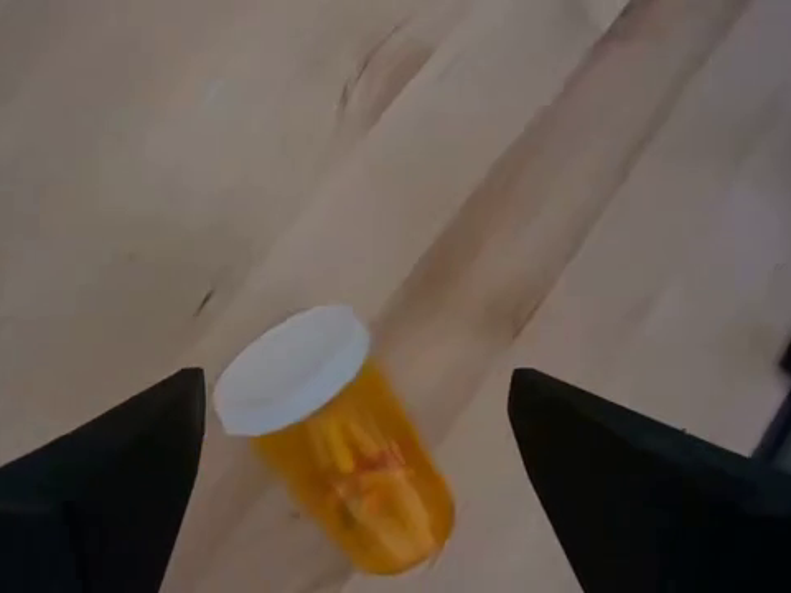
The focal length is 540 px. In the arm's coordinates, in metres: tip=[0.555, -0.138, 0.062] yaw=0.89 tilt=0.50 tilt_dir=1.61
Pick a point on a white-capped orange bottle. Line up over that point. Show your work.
White-capped orange bottle: at (304, 394)
Spot straight below the gripper: (333, 382)
Offset right in the image ≈ -0.007 m
Offset up in the image ≈ -0.002 m
Image right, in the arm's axes = (cos(yaw), sin(yaw)) = (cos(0.89), sin(0.89)) = (0.629, 0.777)
Image up, in the arm's axes = (-sin(yaw), cos(yaw)) = (-0.777, 0.629)
Move = offset right · image right + offset up · image up = -0.007 · (0.629, 0.777) + (-0.002) · (-0.777, 0.629) = (-0.003, -0.007) m
Goal = tip + move = (0.555, -0.138) + (-0.003, -0.007) = (0.552, -0.145) m
Distance to move = √((-0.003)² + (-0.007)²) = 0.008 m
Lined up before the move (within 0.02 m)? 0.008 < 0.02, so yes
